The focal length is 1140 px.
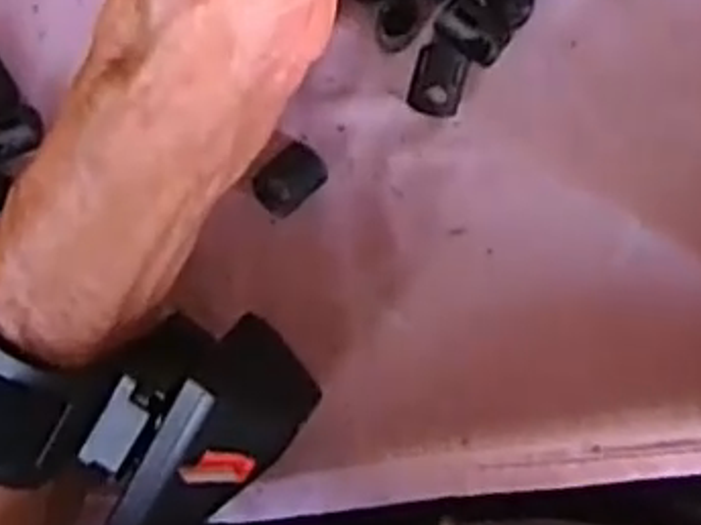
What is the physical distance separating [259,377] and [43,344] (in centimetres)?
5.6

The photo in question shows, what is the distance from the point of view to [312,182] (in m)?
0.316

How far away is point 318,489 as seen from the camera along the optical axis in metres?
0.364

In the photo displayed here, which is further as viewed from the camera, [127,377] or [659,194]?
[659,194]

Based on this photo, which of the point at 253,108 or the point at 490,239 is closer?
the point at 253,108

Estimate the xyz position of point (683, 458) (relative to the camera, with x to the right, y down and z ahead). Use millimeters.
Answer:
(100, 59, 355)

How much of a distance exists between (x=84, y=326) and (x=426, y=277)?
10.3cm

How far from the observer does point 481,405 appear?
32.3cm

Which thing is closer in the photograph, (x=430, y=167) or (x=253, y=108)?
(x=253, y=108)

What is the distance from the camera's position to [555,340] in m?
0.320

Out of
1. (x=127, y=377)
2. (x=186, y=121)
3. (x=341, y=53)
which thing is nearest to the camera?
(x=186, y=121)

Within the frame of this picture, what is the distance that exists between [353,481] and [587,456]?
2.83 inches

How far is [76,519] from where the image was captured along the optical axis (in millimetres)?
317

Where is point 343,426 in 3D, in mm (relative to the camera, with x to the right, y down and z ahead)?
(-2, 46, 328)

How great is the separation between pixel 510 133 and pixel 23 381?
146 millimetres

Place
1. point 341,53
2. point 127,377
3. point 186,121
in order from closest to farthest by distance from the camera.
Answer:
1. point 186,121
2. point 127,377
3. point 341,53

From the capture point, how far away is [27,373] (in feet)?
0.857

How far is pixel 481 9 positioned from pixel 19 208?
0.133 meters

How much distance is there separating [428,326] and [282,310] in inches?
1.63

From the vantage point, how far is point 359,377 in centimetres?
32.5

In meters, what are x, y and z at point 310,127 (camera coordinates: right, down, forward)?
(-0.011, -0.038, 0.316)

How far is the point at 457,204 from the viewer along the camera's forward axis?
0.319 meters

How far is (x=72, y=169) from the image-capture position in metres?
0.231
